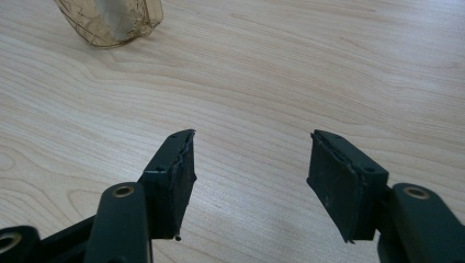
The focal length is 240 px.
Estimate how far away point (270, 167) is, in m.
0.162
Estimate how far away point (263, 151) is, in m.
0.169
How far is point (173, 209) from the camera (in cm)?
7.3
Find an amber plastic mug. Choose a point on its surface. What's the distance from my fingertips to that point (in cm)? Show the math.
Where the fingertips would meet: pixel (250, 145), depth ≈ 11.2 cm
Amber plastic mug: pixel (110, 22), depth ≈ 21.8 cm
Ahead = object depth − fingertip depth = 21.8 − 11.2 = 10.6 cm
Right of the fingertips ≈ -12.1 cm
Down from the fingertips ≈ -10.7 cm
Distance = √(ahead² + right² + down²) = √(10.6² + (-12.1)² + (-10.7)²) = 19.3 cm
